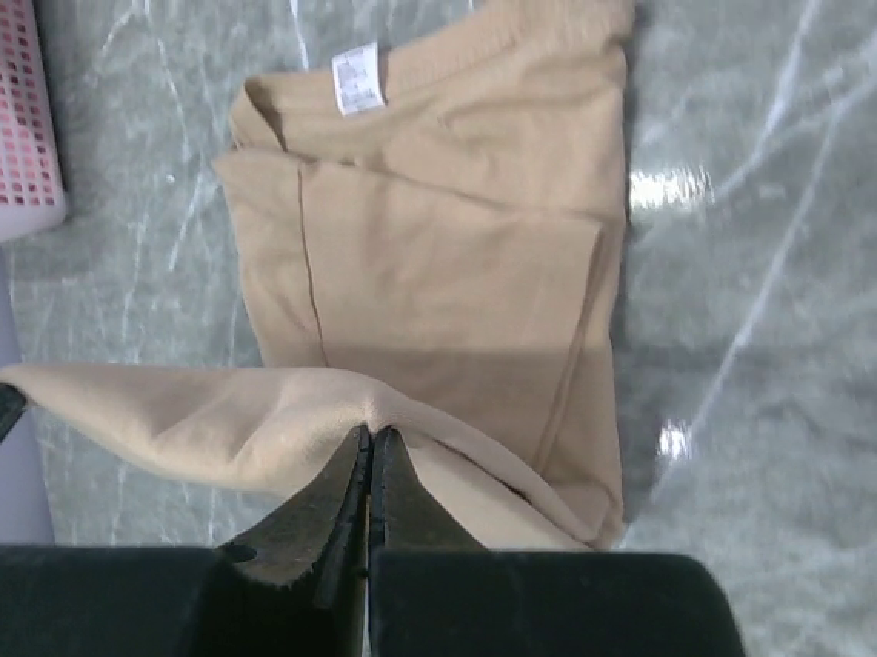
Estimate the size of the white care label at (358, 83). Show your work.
Real size ≈ 3.0 cm
Opposite edges: (354, 49), (362, 110)
Size in the image = √((362 - 354)² + (110 - 49)²) = 62 px
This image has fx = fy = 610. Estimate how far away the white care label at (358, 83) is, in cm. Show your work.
Distance from the camera = focal length · real size / size in the image = 610 · 3.0 / 62 = 29.5 cm
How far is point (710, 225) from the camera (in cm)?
23.8
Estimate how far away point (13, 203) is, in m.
0.478
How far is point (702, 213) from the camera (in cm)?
23.8
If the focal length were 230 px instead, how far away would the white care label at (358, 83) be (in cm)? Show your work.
Distance from the camera = focal length · real size / size in the image = 230 · 3.0 / 62 = 11.1 cm
